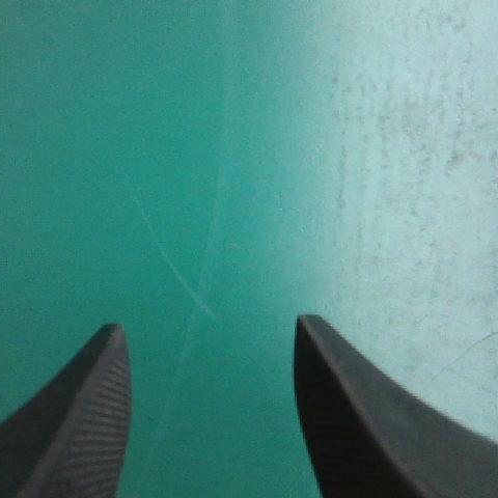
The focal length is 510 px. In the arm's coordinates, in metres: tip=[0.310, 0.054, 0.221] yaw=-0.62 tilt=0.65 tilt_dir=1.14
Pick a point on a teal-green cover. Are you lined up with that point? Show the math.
Teal-green cover: at (425, 156)
Where the gripper would land if lowered straight down: (251, 360)
Gap right in the picture ~ 0.098 m
Gap up in the picture ~ 0.102 m
Picture right, in the arm's axes = (cos(yaw), sin(yaw)) = (cos(-0.62), sin(-0.62)) = (0.814, -0.581)
Picture up, in the arm's axes = (-sin(yaw), cos(yaw)) = (0.581, 0.814)
Move = gap right * picture right + gap up * picture up = 0.098 * (0.814, -0.581) + 0.102 * (0.581, 0.814) = (0.139, 0.026) m
New position = tip + move = (0.310, 0.054) + (0.139, 0.026) = (0.449, 0.080) m
Length of the move = sqrt(0.139**2 + 0.026**2) = 0.141 m
Lined up (within 0.02 m)? 0.141 >= 0.02, so no
